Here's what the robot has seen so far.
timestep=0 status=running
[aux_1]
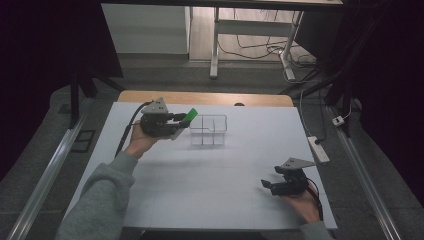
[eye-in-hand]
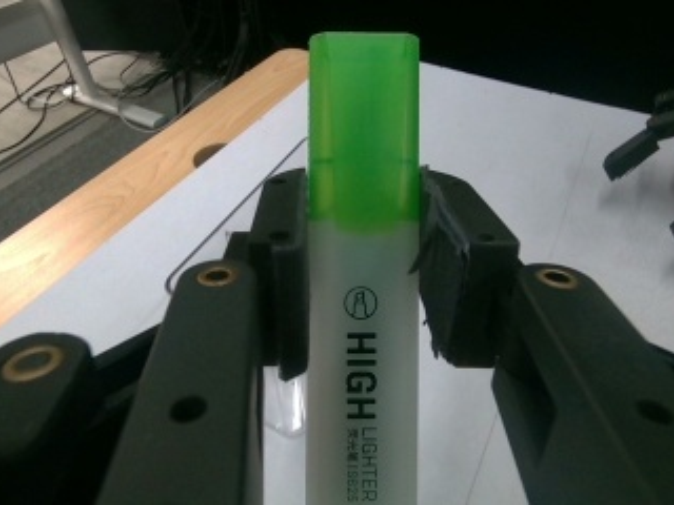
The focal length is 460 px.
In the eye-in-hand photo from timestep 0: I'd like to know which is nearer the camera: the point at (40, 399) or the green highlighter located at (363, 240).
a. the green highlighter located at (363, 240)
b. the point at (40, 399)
b.
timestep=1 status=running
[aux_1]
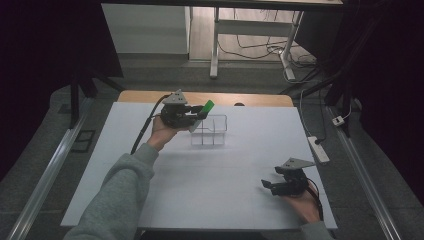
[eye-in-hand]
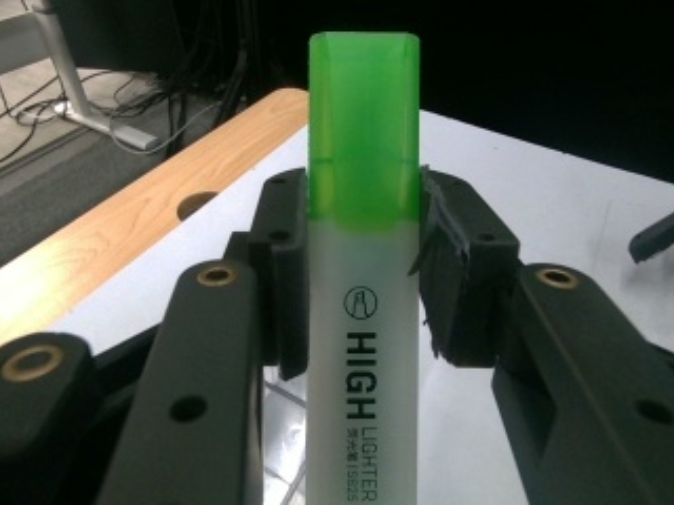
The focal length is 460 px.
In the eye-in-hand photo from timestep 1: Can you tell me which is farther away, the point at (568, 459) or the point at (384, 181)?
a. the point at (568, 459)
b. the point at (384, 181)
b.
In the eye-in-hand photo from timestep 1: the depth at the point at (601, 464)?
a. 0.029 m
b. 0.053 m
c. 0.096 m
b.
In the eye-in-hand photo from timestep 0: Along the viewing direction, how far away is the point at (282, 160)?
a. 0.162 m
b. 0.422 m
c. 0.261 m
b.
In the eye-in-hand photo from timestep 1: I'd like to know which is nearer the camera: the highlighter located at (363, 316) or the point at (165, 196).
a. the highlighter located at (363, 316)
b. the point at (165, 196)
a.
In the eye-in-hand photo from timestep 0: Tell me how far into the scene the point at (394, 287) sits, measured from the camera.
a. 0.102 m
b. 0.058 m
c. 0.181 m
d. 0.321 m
a.
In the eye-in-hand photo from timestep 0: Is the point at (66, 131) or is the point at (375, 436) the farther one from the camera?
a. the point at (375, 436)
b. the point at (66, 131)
b.
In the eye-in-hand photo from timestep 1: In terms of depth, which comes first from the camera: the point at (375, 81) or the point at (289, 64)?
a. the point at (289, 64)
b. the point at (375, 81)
b.
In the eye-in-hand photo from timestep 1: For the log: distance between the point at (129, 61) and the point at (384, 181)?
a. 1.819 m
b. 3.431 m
a.
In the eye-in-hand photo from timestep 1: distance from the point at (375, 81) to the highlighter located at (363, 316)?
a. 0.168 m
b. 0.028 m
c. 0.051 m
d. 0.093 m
c.
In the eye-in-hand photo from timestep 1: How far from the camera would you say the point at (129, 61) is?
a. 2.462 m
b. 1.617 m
b.
